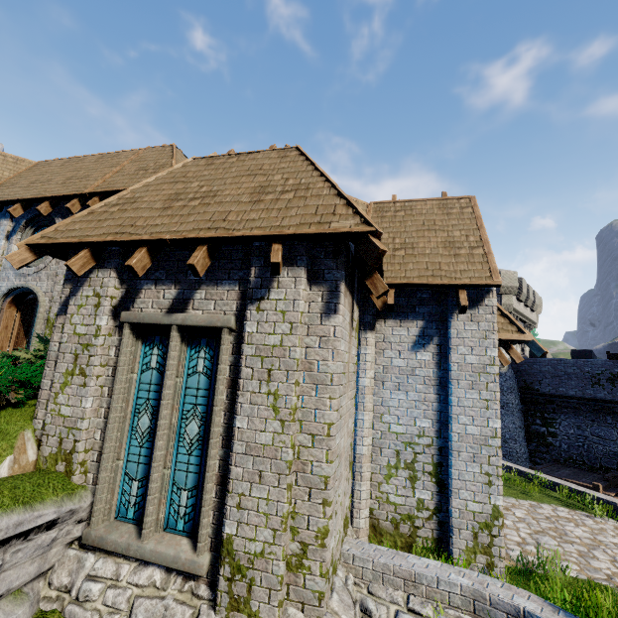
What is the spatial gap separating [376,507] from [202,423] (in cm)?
449

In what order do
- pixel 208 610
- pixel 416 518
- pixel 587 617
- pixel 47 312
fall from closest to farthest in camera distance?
pixel 208 610 → pixel 587 617 → pixel 416 518 → pixel 47 312

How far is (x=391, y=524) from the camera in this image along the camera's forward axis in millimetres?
7022

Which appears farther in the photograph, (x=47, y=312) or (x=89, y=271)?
(x=47, y=312)

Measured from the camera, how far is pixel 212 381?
18.3 feet

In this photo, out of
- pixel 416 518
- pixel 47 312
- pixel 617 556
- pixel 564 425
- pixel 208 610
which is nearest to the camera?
pixel 208 610

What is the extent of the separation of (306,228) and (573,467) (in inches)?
1012

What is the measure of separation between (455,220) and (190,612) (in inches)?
386

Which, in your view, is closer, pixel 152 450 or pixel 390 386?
pixel 152 450

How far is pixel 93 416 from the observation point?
19.1ft

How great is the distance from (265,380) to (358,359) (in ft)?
10.5

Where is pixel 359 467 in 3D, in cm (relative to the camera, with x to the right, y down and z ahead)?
(114, 355, 712)

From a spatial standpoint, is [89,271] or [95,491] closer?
[95,491]

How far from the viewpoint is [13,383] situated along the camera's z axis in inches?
255

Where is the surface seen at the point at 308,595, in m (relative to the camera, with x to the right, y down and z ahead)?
(-0.01, 4.02, 4.47)

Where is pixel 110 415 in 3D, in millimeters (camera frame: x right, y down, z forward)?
(-3543, 1893, 5689)

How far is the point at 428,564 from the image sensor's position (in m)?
5.55

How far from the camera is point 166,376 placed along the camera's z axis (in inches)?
218

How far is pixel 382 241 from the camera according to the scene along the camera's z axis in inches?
338

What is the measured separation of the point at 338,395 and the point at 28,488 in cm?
496

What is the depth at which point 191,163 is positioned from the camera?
8197 mm

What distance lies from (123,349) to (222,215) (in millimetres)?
3084

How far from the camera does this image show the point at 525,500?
10488 mm
